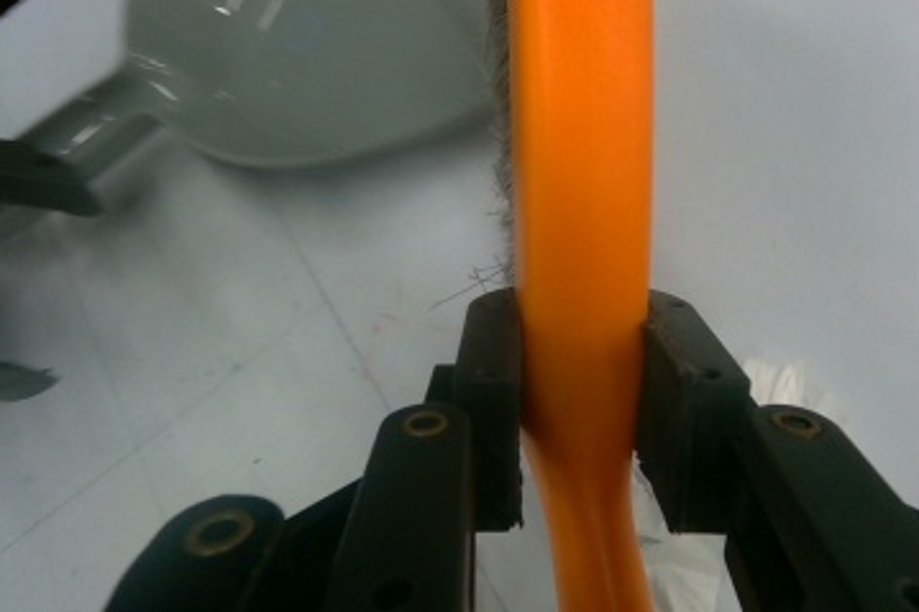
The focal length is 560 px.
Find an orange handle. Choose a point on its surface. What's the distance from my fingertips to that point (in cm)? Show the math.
Where the fingertips would meet: at (570, 336), depth ≈ 11.2 cm
Orange handle: at (577, 37), depth ≈ 8.3 cm
Ahead = object depth - fingertip depth = 8.3 - 11.2 = -2.9 cm
Right of the fingertips ≈ -0.1 cm
Down from the fingertips ≈ -4.6 cm
Distance = √(ahead² + right² + down²) = √((-2.9)² + (-0.1)² + (-4.6)²) = 5.4 cm
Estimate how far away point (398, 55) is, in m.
0.22
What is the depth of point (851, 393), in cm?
15.3
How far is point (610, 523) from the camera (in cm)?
9.6
